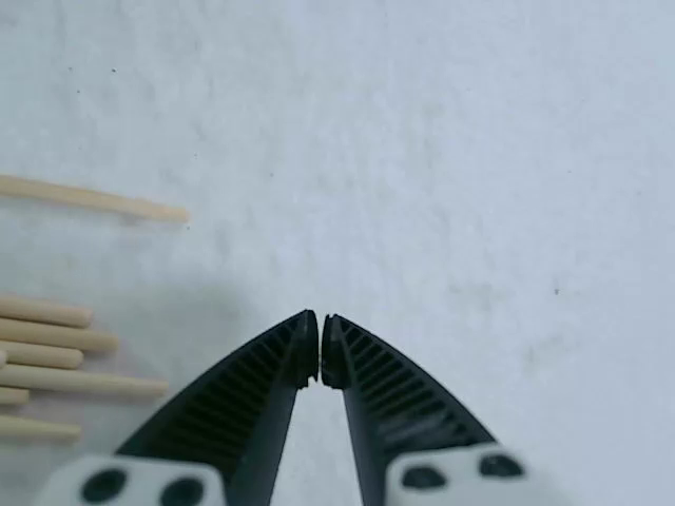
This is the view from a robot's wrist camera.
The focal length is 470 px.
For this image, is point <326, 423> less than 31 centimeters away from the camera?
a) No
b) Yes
b
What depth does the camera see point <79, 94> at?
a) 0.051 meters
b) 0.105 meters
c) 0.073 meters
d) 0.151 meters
d
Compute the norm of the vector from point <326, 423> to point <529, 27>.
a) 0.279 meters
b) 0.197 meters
b
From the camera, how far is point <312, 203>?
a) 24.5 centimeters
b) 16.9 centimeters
b
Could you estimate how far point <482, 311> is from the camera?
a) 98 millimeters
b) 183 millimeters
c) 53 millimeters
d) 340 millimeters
b
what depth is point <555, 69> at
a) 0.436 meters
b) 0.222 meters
b
